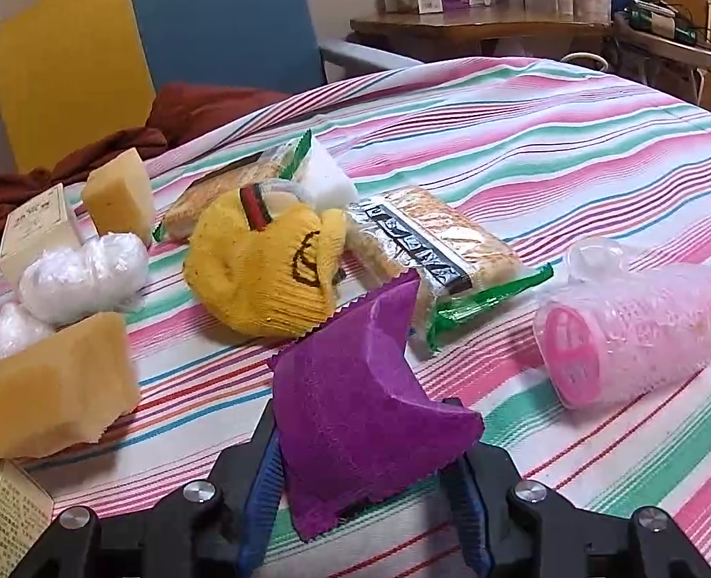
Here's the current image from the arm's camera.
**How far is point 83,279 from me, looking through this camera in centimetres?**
18.2 centimetres from the camera.

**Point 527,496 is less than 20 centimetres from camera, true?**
yes

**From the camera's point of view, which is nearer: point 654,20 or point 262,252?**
Point 262,252 is closer.

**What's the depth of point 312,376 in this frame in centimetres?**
Estimated at 10.4 centimetres.

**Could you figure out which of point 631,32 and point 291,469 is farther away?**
Point 631,32, it's more distant.

